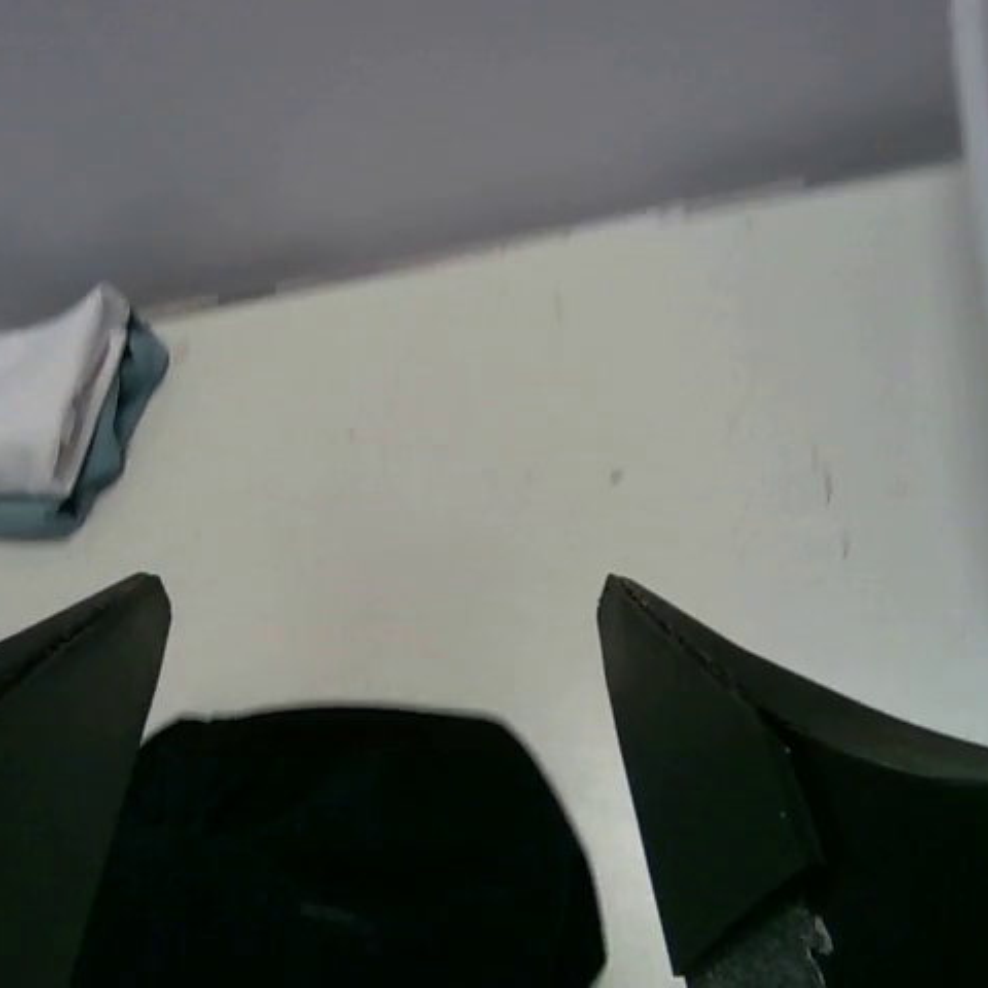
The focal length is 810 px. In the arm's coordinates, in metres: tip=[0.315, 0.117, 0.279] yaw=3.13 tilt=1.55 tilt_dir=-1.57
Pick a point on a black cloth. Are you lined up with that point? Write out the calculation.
Black cloth: at (330, 849)
Where the gripper would land, going straight down: (681, 890)
Offset right in the image ≈ -0.172 m
Offset up in the image ≈ 0.034 m
Image right, in the arm's axes = (cos(yaw), sin(yaw)) = (cos(3.13), sin(3.13)) = (-1.000, 0.012)
Image up, in the arm's axes = (-sin(yaw), cos(yaw)) = (-0.012, -1.000)
Move = offset right × image right + offset up × image up = -0.172 × (-1.000, 0.012) + 0.034 × (-0.012, -1.000) = (0.172, -0.036) m
Goal = tip + move = (0.315, 0.117) + (0.172, -0.036) = (0.487, 0.081) m
Length of the move = √(0.172² + (-0.036)²) = 0.176 m
Lined up (within 0.02 m)? 0.176 ≥ 0.02, so no
